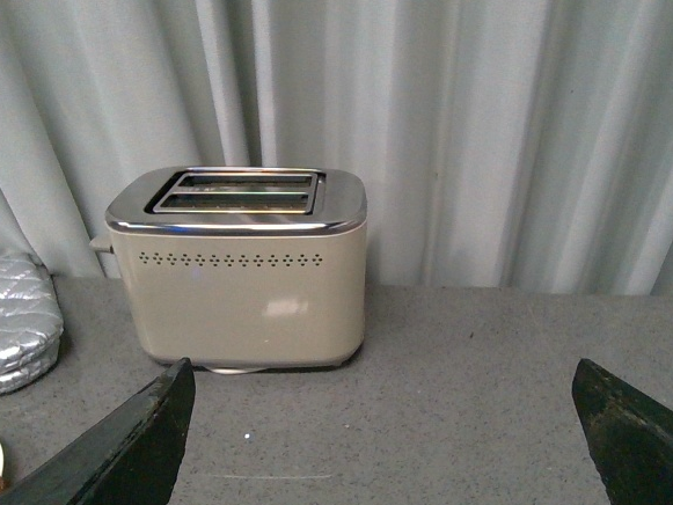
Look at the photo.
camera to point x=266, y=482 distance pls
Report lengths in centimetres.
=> Roughly 38.3 centimetres.
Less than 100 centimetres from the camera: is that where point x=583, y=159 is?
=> Yep
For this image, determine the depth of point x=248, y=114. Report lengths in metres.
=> 0.595 metres.
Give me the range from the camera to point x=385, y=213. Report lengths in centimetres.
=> Roughly 61.9 centimetres from the viewpoint.
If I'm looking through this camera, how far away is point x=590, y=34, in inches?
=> Close to 20.6 inches.
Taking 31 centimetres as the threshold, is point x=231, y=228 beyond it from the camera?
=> Yep
